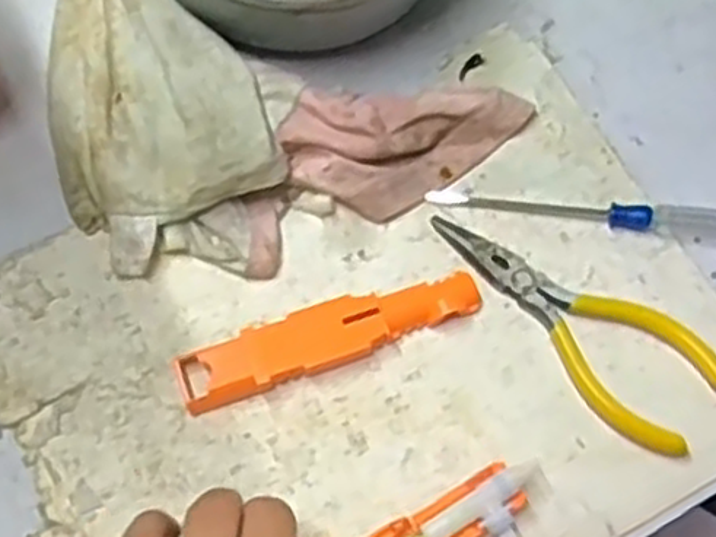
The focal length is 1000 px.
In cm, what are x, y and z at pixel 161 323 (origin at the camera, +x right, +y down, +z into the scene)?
(-7.7, 2.1, 39.2)

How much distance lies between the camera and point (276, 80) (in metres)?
0.408

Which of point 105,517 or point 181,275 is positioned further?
point 181,275

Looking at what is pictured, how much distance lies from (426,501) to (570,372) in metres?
0.075

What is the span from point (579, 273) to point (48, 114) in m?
0.230

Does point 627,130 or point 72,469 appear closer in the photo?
point 72,469

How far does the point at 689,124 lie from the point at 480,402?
0.153 metres

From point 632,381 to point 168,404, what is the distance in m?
0.178

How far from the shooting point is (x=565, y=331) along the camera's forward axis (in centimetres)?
38.7

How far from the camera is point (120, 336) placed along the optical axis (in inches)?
15.38

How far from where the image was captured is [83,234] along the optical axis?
1.330 ft

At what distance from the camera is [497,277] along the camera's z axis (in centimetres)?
39.5

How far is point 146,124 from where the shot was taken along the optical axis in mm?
404

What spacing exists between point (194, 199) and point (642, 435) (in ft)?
0.637

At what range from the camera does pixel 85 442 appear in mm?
374

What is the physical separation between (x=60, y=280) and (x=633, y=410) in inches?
9.04

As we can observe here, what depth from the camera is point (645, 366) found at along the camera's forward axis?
0.387 meters

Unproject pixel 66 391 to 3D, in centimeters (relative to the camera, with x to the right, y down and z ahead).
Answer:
(-11.0, 4.7, 38.1)

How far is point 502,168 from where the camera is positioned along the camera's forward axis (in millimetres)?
419

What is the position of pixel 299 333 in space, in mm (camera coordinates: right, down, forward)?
(-22, 25, 381)
